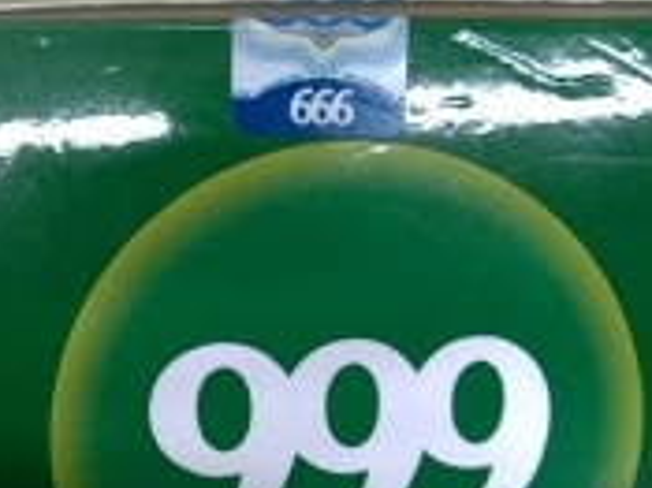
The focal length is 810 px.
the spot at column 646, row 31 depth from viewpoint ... 7cm.
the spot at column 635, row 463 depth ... 8cm.
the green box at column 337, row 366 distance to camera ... 7cm.
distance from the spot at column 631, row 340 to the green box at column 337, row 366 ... 3cm.
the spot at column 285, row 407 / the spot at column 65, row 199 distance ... 3cm.
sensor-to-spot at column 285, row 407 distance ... 7cm.
